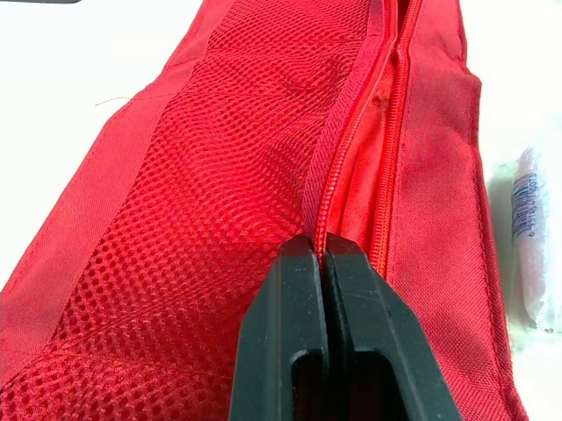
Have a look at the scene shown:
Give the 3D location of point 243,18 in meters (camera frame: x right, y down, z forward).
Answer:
(-0.020, -0.099, 0.174)

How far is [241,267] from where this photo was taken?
0.104 m

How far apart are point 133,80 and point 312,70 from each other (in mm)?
151

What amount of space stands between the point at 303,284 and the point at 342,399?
2.1cm

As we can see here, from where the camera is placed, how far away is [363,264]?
2.82 inches

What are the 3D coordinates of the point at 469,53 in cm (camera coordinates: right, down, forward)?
(9.9, -8.5, 18.1)

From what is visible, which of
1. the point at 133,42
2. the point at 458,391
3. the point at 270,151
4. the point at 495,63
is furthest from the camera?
the point at 133,42

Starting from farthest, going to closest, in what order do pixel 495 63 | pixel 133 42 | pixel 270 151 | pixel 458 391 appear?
pixel 133 42, pixel 495 63, pixel 270 151, pixel 458 391

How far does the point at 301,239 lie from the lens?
0.086 meters

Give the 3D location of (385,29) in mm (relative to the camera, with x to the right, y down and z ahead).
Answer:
(46, -83, 154)

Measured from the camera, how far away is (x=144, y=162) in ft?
0.457

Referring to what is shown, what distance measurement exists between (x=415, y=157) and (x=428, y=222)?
2.6cm

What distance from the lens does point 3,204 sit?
0.184 metres

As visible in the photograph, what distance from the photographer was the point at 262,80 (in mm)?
150

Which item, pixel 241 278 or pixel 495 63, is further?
pixel 495 63

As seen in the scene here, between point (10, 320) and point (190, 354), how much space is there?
64 mm

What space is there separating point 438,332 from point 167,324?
79 millimetres

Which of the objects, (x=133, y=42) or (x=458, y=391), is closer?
(x=458, y=391)

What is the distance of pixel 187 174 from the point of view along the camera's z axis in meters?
0.129

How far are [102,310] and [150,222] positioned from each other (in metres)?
0.032

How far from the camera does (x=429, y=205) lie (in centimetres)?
12.3

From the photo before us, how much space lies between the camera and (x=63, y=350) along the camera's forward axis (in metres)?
0.102

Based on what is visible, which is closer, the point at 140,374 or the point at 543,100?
the point at 140,374
